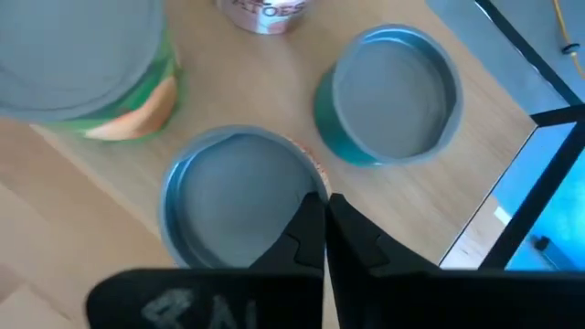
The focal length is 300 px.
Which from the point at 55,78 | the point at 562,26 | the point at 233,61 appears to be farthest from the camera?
the point at 562,26

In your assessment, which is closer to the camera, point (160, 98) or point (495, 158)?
point (160, 98)

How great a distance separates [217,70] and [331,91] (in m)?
0.06

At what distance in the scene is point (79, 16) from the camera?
8.9cm

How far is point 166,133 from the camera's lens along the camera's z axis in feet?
0.47

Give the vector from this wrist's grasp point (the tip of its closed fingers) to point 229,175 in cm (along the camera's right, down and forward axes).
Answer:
(-3.4, -1.5, 0.7)

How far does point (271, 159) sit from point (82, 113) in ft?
0.20

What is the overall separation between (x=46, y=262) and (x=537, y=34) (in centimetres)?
197.4

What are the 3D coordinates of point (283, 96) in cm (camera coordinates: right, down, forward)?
(-0.4, -3.6, 15.8)

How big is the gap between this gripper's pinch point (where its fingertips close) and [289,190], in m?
0.02

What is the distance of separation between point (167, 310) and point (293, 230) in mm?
45

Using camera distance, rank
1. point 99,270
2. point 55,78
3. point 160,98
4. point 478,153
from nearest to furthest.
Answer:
point 55,78 → point 160,98 → point 478,153 → point 99,270

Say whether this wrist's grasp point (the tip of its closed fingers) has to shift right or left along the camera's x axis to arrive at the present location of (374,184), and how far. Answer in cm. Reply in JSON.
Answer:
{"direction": "right", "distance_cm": 3.5}

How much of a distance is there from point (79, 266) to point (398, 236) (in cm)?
26.7

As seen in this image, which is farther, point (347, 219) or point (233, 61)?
point (233, 61)

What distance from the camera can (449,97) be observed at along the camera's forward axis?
14.4 cm

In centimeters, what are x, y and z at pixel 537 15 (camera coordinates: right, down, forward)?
(120.9, -73.7, 144.6)

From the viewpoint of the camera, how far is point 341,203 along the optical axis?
0.329 feet

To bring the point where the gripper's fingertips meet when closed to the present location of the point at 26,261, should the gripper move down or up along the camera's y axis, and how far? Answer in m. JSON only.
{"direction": "down", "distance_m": 0.063}

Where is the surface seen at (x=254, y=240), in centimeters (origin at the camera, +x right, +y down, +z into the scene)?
(-1.5, 3.0, 11.8)

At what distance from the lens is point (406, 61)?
14.4cm

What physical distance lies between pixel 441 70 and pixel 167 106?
130 mm

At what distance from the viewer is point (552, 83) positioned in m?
1.44

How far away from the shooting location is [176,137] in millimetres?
144

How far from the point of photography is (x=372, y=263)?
62 millimetres

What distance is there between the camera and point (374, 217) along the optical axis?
0.16 metres

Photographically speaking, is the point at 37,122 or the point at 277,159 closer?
the point at 37,122
